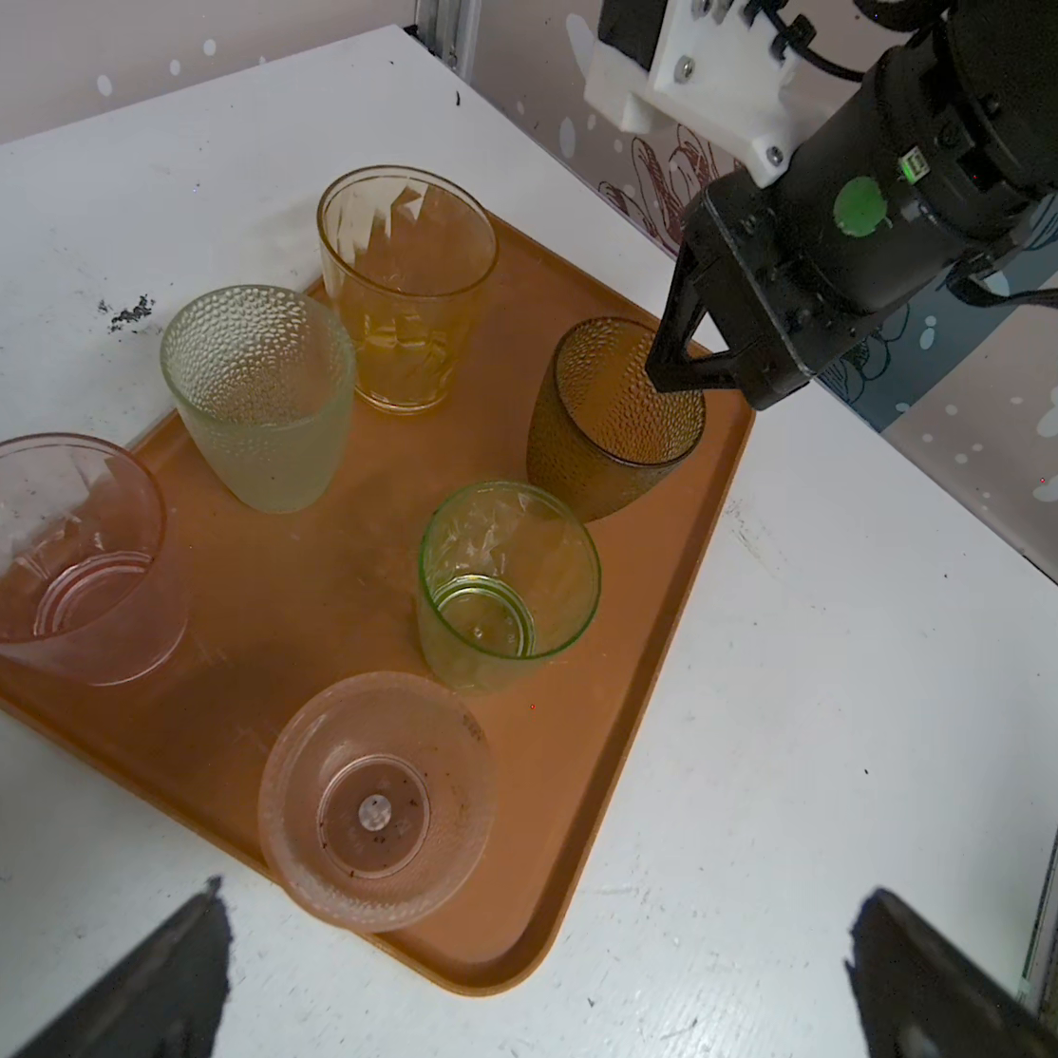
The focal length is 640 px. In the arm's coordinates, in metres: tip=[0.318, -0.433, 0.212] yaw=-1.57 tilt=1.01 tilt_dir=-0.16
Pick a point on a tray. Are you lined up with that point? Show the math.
Tray: at (323, 611)
Where the gripper would land if it went straight down: (409, 945)
Offset right in the picture ≈ -0.053 m
Offset up in the picture ≈ 0.129 m
Picture right, in the arm's axes = (cos(yaw), sin(yaw)) = (cos(-1.57), sin(-1.57)) = (0.001, -1.000)
Picture up, in the arm's axes = (-sin(yaw), cos(yaw)) = (1.000, 0.001)
Move = offset right · picture right + offset up · picture up = -0.053 · (0.001, -1.000) + 0.129 · (1.000, 0.001) = (0.129, 0.053) m
Target = tip + move = (0.318, -0.433) + (0.129, 0.053) = (0.447, -0.380) m
Length of the move = √(0.129² + 0.053²) = 0.139 m
Lined up (within 0.02 m)? 0.139 ≥ 0.02, so no
